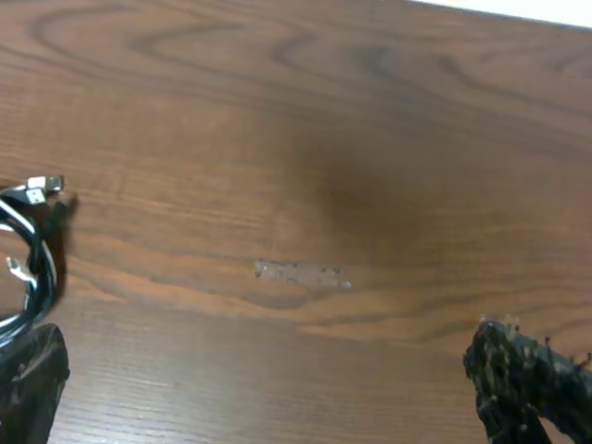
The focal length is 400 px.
(1) Please determine how far apart the spot at pixel (465, 242) and the pale scuff near (295, 271) are.
[a] 83 mm
[b] 151 mm
Solution: [b] 151 mm
(2) Which one is less deep in the scene, the pale scuff near (295, 271) or the spot at pixel (491, 366)?
[a] the spot at pixel (491, 366)
[b] the pale scuff near (295, 271)
Solution: [a] the spot at pixel (491, 366)
(3) Could you estimate how far the spot at pixel (194, 139) is from the camera?
[a] 167 mm
[b] 359 mm
[c] 36 mm
[d] 77 mm
Solution: [b] 359 mm
(4) Which has the larger depth value, the spot at pixel (341, 337) or the spot at pixel (342, 80)?
[a] the spot at pixel (341, 337)
[b] the spot at pixel (342, 80)
Solution: [b] the spot at pixel (342, 80)
